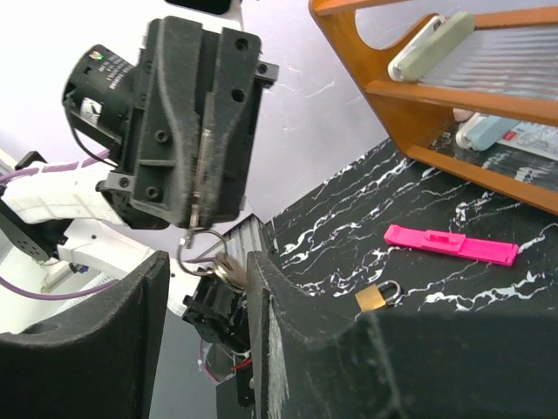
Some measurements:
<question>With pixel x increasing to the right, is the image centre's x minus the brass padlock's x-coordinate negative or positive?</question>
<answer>Negative</answer>
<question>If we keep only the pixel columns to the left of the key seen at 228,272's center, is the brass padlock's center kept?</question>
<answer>No</answer>
